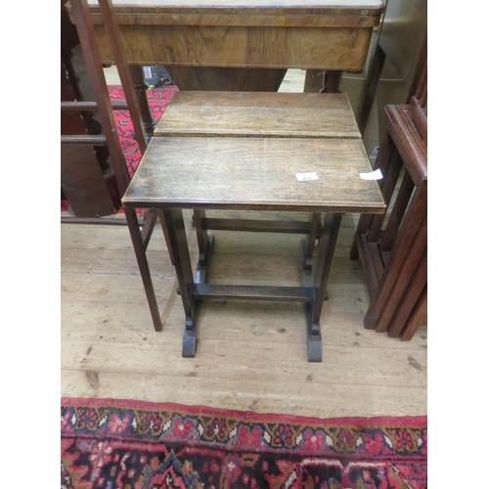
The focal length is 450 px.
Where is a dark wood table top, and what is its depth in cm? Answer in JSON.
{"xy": [255, 176], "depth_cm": 86.2}
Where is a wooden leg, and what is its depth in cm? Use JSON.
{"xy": [183, 278], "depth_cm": 106.4}
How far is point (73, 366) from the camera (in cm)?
114.9
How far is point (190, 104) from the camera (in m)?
1.07
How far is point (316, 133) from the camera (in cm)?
96.3
